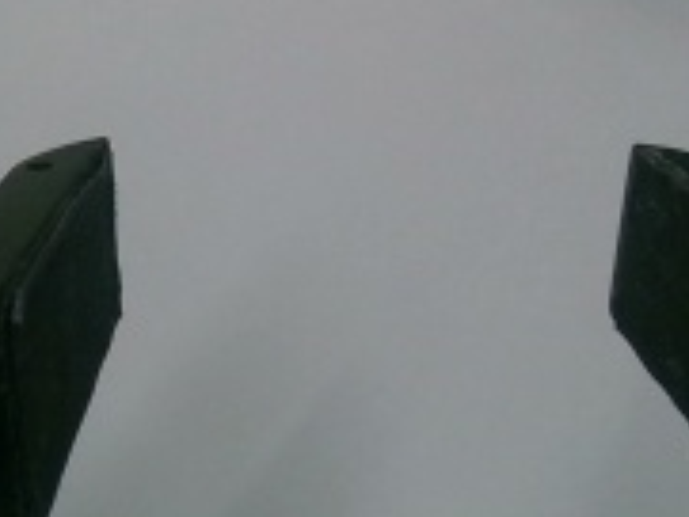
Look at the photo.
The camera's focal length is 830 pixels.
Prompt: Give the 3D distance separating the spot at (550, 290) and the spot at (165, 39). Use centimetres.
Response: ~13.4 centimetres

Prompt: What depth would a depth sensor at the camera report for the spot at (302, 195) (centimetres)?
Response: ~21.8 centimetres

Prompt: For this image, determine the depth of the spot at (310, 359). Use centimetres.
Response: ~19.0 centimetres

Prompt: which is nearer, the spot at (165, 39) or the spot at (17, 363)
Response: the spot at (17, 363)

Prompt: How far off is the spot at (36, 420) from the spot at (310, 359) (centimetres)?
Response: ~11.5 centimetres

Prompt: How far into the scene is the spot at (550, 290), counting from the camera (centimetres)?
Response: ~21.6 centimetres

